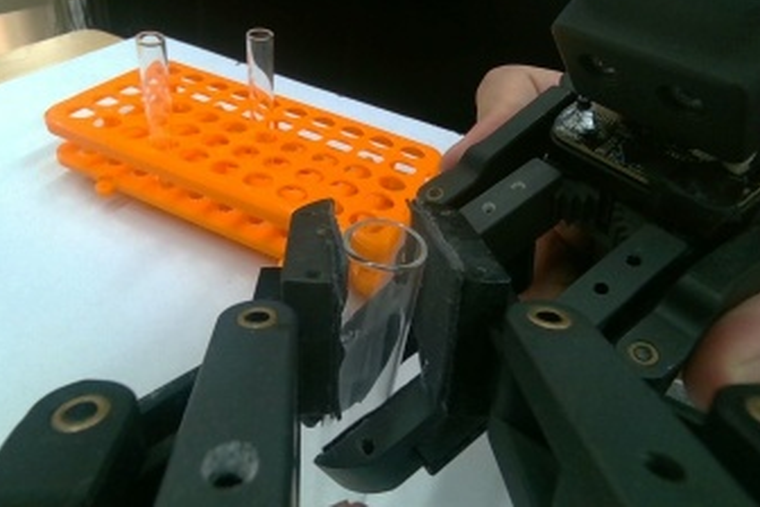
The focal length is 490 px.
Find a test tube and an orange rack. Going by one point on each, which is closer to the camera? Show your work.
Test tube: at (152, 44), depth ≈ 25.1 cm
Orange rack: at (229, 170), depth ≈ 29.2 cm
Comparison: 25.1 < 29.2
Closer to the camera: test tube
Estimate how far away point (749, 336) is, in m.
0.099
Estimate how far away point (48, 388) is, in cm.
22.3
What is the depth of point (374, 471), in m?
0.102
